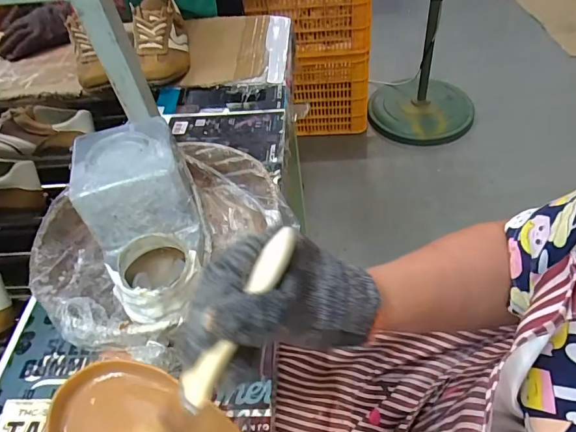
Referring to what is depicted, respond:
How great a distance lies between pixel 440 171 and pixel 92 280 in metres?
1.50

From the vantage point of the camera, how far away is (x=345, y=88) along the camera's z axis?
5.670 feet

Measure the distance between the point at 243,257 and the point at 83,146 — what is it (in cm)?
30.4

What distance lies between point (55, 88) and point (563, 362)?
0.83 metres

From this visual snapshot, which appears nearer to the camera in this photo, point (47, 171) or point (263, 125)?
point (263, 125)

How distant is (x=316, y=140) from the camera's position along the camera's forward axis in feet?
6.34

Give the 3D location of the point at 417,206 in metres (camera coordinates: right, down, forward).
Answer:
(0.498, -0.036, 1.530)

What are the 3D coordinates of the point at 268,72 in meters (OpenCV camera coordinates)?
(-0.033, -0.253, 0.721)

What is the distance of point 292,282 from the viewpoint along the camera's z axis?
22.1cm

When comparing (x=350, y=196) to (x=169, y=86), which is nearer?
(x=169, y=86)

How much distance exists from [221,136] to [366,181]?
1.11m

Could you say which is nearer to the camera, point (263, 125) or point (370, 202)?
point (263, 125)

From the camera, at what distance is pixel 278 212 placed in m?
0.44

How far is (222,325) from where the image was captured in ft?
0.63

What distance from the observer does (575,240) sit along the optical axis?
253 mm

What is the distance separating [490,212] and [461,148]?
0.36 meters

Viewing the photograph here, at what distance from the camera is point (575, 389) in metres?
0.20

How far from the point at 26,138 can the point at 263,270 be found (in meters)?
0.63

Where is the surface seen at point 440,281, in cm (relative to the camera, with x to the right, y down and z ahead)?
(12.1, 5.2, 31.4)

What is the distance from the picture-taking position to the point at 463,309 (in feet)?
1.04

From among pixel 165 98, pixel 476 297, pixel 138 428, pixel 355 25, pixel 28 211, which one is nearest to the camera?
pixel 138 428

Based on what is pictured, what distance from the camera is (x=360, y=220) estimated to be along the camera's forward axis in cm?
149.4

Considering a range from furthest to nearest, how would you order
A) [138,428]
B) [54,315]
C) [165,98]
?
[165,98], [54,315], [138,428]
